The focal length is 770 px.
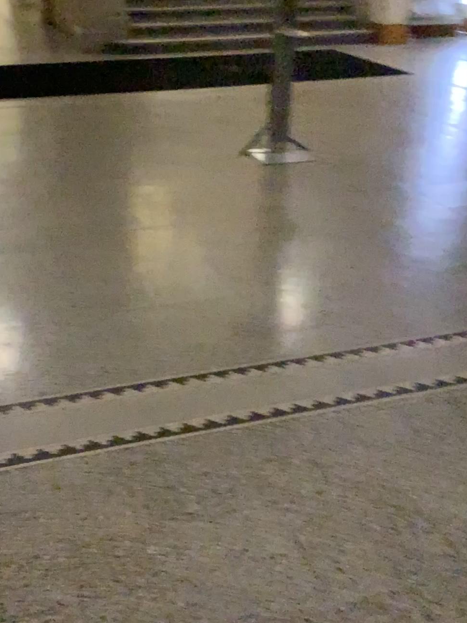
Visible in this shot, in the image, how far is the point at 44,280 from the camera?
3.65 meters

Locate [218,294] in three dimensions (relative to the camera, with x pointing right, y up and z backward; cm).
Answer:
(-7, 8, -355)

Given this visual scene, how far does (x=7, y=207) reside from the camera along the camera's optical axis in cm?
456

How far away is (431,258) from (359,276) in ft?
1.53

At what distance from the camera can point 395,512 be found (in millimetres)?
2204

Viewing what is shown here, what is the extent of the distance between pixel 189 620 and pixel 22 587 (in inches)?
17.2

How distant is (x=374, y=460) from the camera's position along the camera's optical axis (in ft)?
7.95

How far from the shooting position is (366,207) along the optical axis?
181 inches

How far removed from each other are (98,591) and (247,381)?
114 cm

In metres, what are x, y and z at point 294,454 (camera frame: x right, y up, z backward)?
(0.19, -0.46, -2.45)

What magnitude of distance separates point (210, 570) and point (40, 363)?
1.26m

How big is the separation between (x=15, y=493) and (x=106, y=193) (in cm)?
290

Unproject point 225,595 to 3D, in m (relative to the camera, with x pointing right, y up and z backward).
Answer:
(-0.02, -0.72, -1.90)

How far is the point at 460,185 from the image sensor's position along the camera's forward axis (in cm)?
495

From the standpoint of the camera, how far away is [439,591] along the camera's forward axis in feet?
6.36

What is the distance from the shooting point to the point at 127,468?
7.74ft

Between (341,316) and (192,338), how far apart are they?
67 cm

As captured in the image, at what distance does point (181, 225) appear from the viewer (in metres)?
4.33
